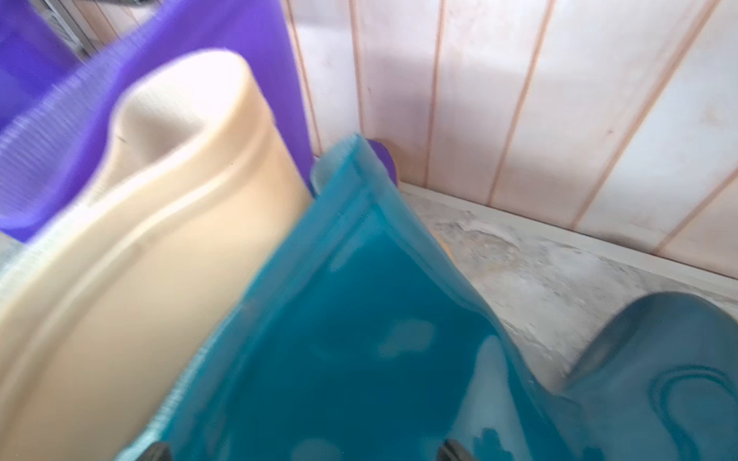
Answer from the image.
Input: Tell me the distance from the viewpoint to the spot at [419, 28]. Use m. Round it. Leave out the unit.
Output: 0.32
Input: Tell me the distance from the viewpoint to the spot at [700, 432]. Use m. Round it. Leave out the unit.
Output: 0.22
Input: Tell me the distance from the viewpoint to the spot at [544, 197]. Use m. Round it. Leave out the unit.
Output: 0.38
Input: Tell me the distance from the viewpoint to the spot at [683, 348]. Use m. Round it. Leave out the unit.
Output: 0.24
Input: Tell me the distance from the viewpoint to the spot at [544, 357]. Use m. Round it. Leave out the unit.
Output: 0.31
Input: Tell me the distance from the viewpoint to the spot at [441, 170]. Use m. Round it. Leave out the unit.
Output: 0.42
